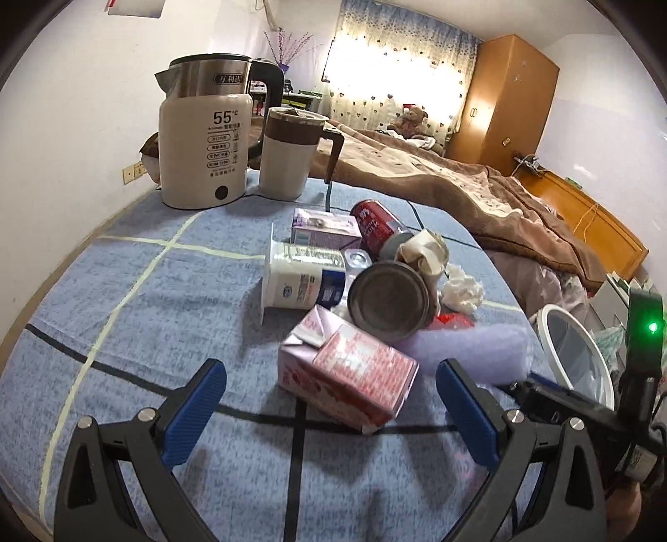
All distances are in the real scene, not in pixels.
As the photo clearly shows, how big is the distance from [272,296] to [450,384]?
13.1 cm

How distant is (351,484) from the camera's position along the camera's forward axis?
0.380 ft

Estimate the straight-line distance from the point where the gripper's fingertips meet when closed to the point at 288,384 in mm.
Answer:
41

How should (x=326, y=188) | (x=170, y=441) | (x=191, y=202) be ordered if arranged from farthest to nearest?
(x=326, y=188) → (x=191, y=202) → (x=170, y=441)

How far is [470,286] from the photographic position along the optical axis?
22.7 centimetres

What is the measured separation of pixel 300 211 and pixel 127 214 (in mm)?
256

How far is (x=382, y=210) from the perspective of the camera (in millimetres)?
297

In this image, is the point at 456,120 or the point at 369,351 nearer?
the point at 369,351

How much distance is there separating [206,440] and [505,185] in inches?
77.00

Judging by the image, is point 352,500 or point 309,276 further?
point 309,276

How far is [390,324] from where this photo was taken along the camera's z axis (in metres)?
0.153

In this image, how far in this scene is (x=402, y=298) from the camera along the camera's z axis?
5.94 inches

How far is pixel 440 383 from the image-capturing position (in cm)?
10.3

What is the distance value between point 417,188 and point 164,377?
678 mm

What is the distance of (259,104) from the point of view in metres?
1.956

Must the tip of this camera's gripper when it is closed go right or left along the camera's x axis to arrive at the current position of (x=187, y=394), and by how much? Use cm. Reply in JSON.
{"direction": "left", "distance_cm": 5.1}

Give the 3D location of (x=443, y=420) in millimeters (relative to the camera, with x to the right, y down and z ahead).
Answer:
(85, 99, 158)

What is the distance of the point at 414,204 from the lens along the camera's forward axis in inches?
19.04

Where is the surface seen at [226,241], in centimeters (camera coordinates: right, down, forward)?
(-11.3, -4.9, 26.0)

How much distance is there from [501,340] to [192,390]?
14.4 centimetres

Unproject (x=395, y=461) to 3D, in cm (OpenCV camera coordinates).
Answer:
(4.2, 11.0, 13.1)

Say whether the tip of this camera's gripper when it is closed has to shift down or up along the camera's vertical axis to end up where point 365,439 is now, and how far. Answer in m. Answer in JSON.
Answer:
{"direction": "down", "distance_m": 0.062}

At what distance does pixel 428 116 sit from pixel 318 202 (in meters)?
2.613

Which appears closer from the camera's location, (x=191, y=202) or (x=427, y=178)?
(x=191, y=202)

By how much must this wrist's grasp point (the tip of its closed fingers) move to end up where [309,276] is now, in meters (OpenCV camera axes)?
(-0.014, -0.042, 0.051)

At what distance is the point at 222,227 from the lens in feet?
0.912

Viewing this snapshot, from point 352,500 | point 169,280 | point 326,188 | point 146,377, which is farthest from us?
point 326,188
